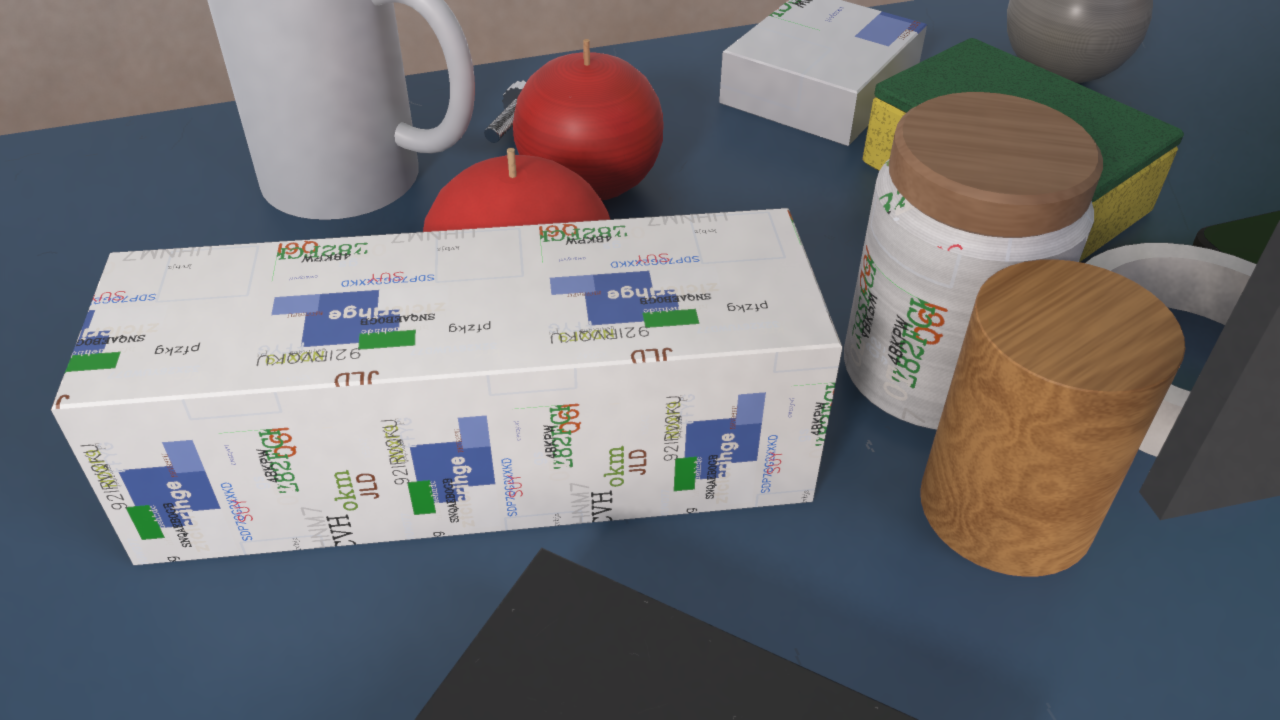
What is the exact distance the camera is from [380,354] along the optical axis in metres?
0.292

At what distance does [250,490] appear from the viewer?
307 millimetres

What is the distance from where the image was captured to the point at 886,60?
500 mm

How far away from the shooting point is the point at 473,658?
0.269 metres

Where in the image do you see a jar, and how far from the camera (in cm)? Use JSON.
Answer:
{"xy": [957, 232], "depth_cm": 31.3}

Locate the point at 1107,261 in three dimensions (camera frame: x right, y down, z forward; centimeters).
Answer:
(17.4, -3.7, 39.9)

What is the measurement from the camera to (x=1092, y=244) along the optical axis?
1.420 feet

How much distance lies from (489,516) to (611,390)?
63 millimetres

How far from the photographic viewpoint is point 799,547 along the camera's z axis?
332mm

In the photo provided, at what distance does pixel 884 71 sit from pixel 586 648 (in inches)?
13.17

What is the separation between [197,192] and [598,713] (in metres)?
0.319

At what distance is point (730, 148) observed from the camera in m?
0.496

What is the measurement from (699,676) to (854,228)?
242mm

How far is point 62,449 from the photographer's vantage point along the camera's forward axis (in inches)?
14.09

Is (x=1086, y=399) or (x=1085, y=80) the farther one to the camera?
(x=1085, y=80)

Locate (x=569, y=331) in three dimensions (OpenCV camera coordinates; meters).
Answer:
(-0.020, -0.008, 0.299)

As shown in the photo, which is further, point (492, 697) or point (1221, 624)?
point (1221, 624)
